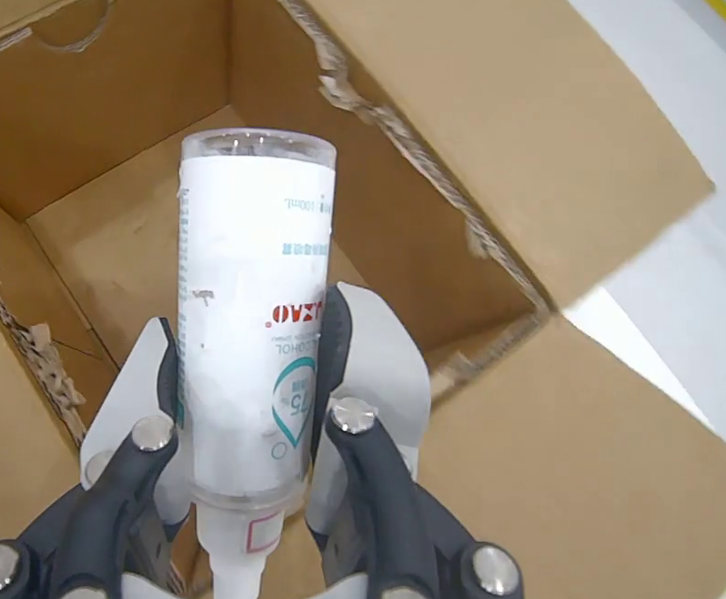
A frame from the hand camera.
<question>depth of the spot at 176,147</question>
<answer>Roughly 36.8 cm.</answer>
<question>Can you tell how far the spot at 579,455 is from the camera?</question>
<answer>Close to 22.0 cm.</answer>
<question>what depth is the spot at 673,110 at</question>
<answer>Somewhere near 153.5 cm.</answer>
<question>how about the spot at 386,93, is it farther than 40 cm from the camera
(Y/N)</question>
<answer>N</answer>
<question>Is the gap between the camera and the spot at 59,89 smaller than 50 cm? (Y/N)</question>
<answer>Y</answer>
